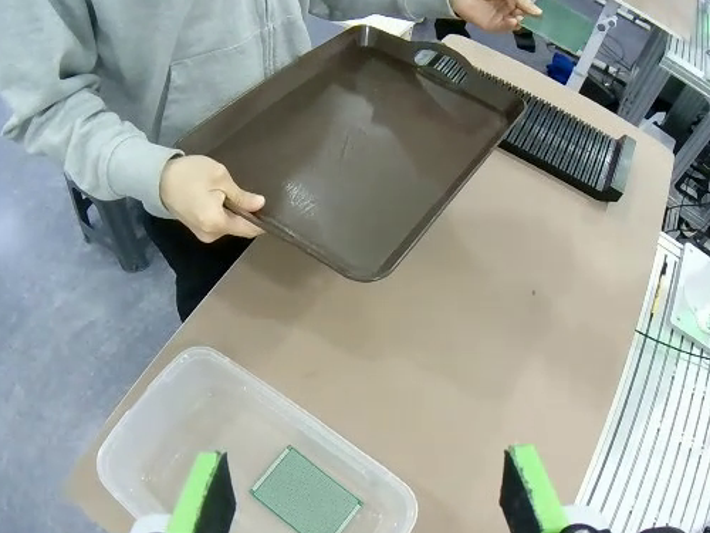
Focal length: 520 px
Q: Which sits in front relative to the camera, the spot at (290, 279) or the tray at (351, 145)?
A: The tray at (351, 145)
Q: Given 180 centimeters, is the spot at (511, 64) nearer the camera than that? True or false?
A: True
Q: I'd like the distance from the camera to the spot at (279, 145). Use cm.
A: 61.7 centimeters
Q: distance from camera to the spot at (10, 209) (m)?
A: 1.759 meters
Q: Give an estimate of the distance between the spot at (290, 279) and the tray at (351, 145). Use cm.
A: 22.6 centimeters
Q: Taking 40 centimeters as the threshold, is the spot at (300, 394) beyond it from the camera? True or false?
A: True
